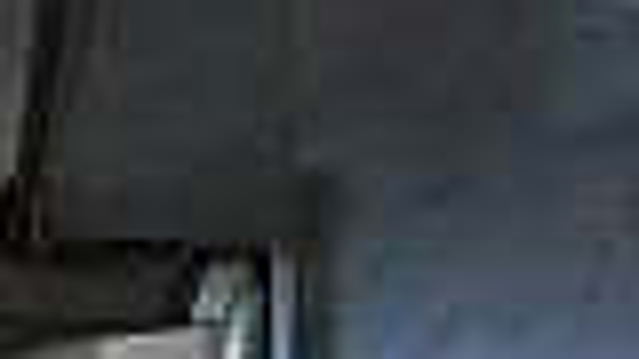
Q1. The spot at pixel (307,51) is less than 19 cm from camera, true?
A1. no

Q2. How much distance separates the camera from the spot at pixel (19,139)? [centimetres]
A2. 45.8 cm

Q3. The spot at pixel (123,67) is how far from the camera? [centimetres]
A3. 49.6 cm

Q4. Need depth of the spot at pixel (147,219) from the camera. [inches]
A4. 18.0 in

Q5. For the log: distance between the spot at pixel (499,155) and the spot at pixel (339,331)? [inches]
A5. 5.2 in

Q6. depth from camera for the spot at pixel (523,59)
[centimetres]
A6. 42.0 cm

